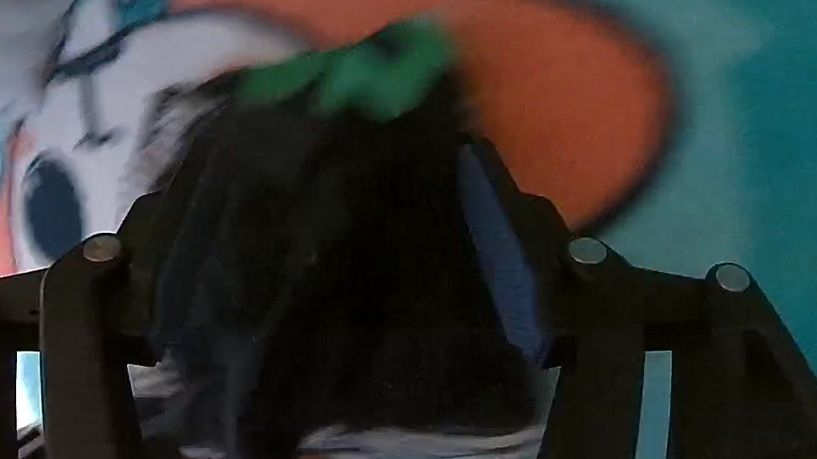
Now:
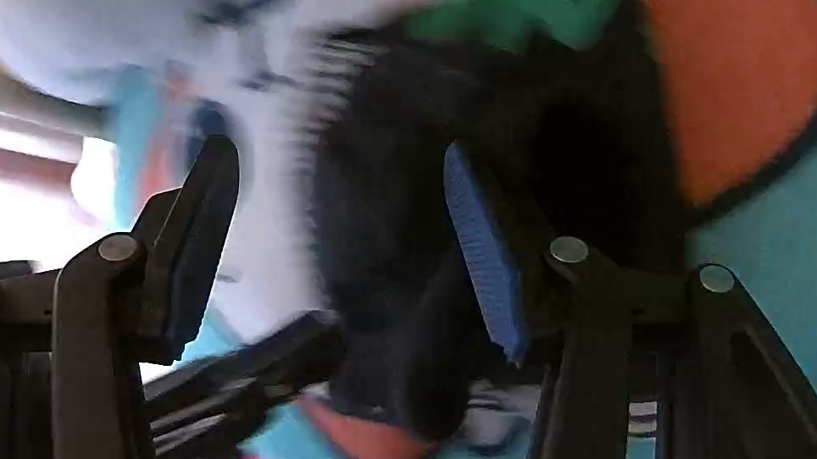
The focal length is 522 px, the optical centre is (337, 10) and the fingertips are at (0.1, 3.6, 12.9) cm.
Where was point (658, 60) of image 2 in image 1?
[480, 124]
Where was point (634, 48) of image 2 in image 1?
[456, 113]
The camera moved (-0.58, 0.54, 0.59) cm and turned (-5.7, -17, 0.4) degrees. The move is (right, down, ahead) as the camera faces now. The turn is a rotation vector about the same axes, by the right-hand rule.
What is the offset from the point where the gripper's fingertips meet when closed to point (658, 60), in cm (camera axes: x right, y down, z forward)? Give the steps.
In image 1: (480, 124)
Lens distortion: too large to triangulate
Depth by eye ≈ 14.6 cm
Right of the camera ≈ 10.5 cm
Down from the camera ≈ 1.6 cm
From the fingertips = (right, down, depth) - fingertips = (10.5, 1.6, 14.6) - (0.1, 3.6, 12.9) = (10.4, -2.0, 1.7) cm
Between the fingers? no
